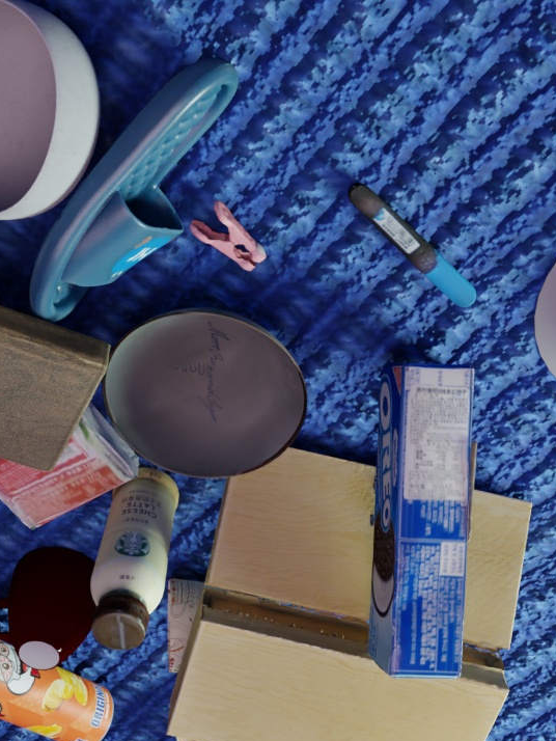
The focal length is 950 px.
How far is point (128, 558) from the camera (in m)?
0.72
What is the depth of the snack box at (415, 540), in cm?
70.0
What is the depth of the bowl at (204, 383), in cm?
71.8
